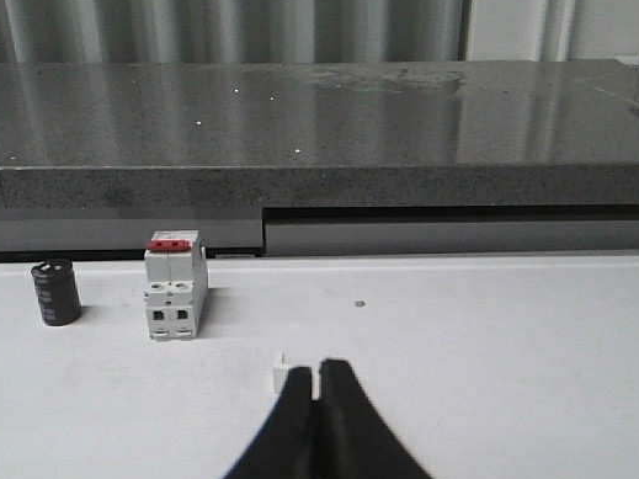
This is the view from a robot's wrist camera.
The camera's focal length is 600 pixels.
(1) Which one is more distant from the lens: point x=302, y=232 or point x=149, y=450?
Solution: Point x=302, y=232.
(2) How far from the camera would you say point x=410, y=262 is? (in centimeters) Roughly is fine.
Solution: 58 cm.
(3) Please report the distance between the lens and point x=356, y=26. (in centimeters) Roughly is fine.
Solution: 101 cm.
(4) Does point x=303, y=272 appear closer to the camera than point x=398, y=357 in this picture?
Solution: No.
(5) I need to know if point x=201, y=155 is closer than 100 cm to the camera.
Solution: Yes.
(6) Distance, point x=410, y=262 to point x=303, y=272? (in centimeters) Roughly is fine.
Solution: 10 cm.
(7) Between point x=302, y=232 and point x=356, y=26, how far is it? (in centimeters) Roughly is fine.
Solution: 55 cm.
